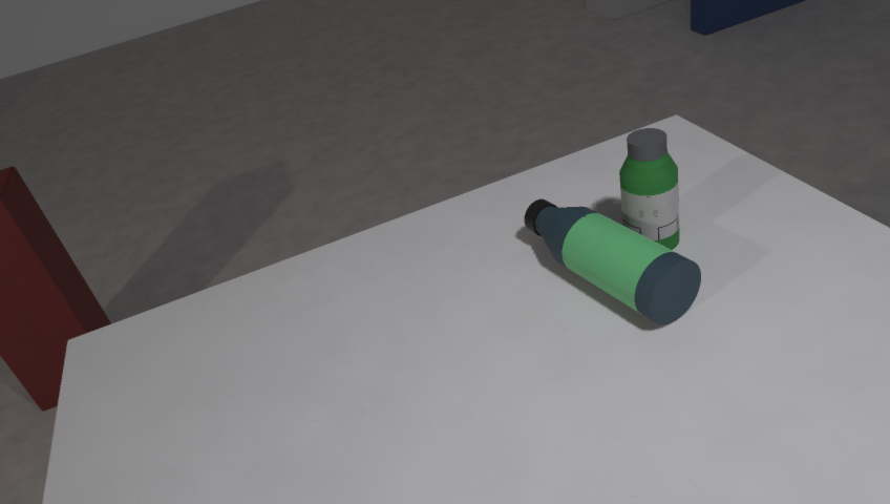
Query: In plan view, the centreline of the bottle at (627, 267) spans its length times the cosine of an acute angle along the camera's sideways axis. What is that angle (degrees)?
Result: 58
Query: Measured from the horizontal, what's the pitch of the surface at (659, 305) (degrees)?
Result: 90
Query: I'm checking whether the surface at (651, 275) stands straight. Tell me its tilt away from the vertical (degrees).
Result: 54
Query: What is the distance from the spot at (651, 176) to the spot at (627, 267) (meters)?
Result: 0.08
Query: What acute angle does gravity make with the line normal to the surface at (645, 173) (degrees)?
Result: 63
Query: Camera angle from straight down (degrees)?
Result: 56
